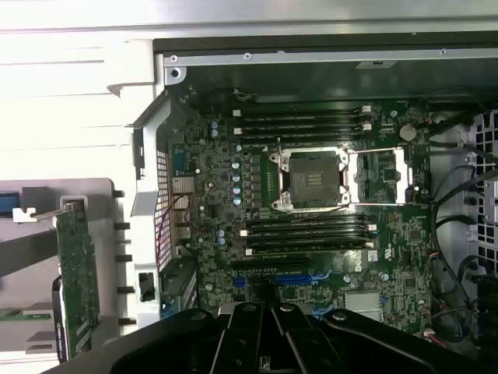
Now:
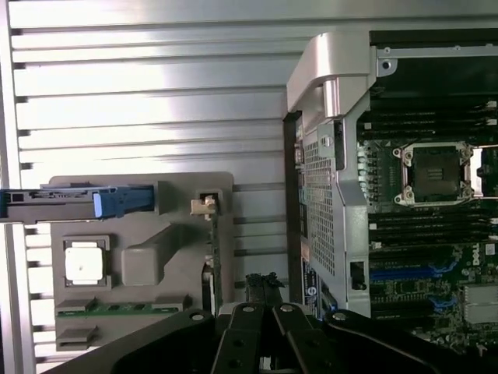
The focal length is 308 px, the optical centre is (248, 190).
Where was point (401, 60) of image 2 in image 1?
[191, 68]
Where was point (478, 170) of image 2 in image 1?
[354, 175]
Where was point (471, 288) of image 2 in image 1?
[351, 295]
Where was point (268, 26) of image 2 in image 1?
[148, 30]
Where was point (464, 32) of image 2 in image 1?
[254, 39]
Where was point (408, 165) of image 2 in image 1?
[286, 170]
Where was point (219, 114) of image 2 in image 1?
[99, 120]
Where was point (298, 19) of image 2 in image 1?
[178, 22]
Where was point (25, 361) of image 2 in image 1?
out of view
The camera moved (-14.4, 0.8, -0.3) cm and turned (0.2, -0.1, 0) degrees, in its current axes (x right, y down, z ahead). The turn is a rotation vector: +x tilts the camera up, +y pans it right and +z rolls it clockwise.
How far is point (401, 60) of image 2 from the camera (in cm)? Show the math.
Match in image 1: (191, 68)
Lens distortion: small
Without the rotation = (191, 68) rotated by (-0.2, 0.1, 0) degrees = (192, 69)
Disparity in x = 192 - 401 = -209 px
Pixels from centre = 192 - 248 = -56 px
Depth = (focal length * move right - pixels from centre * move ahead) / disparity = (308 * (-14.4) - (-56) * (-0.3)) / (-209) = (-4435.2 - 16.8) / (-209) = -4452 / (-209) = 21.3 cm
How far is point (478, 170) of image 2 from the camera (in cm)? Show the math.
Match in image 1: (354, 175)
Lens distortion: small
Without the rotation = (354, 175) rotated by (-0.2, 0.1, 0) degrees = (355, 176)
Disparity in x = 355 - 478 = -123 px
Pixels from centre = 355 - 248 = 107 px
Depth = (focal length * move right - pixels from centre * move ahead) / disparity = (308 * (-14.4) - 107 * (-0.3)) / (-123) = (-4435.2 - (-32.1)) / (-123) = -4403.1 / (-123) = 35.8 cm
